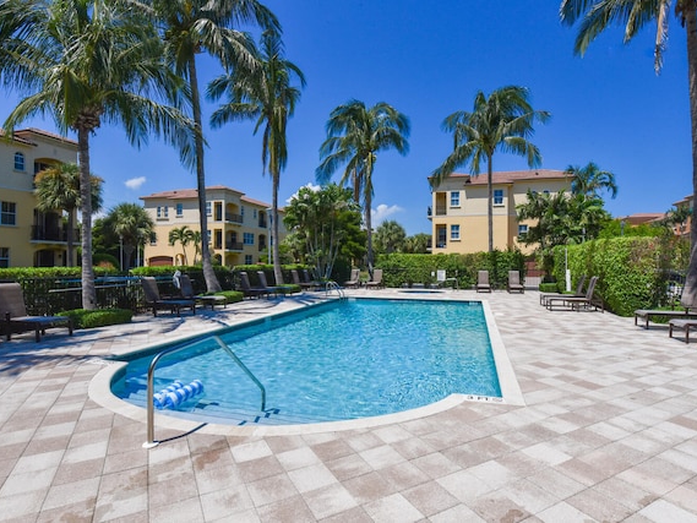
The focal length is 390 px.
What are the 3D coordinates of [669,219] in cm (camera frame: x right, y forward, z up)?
(4069, 4816, 529)

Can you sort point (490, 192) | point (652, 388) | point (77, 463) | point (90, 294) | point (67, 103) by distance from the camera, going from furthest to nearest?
point (490, 192), point (90, 294), point (67, 103), point (652, 388), point (77, 463)

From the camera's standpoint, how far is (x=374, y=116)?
25.7 metres

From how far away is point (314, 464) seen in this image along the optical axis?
9.90 ft

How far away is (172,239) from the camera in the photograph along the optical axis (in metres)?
42.6

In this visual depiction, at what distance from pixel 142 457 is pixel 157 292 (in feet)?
33.2

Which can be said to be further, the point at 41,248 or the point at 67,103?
the point at 41,248

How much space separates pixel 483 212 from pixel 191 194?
102 feet

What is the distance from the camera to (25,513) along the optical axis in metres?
2.48

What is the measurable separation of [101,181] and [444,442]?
32.3 metres

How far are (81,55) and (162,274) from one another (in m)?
7.48

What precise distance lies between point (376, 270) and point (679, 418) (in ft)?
65.4

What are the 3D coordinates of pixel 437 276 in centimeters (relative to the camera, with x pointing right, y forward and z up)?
(531, 2285, -86)

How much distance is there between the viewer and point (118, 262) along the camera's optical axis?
124 feet

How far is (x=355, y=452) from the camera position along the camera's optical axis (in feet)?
10.5

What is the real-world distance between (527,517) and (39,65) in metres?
13.8

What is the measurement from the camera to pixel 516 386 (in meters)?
4.89

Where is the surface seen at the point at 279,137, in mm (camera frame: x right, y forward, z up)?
(-3336, 19162, 6066)

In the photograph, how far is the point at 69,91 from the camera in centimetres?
902

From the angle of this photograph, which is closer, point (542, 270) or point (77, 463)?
point (77, 463)

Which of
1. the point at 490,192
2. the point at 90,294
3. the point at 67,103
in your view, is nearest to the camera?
the point at 67,103

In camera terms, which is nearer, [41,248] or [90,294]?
[90,294]

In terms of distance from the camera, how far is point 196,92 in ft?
50.6
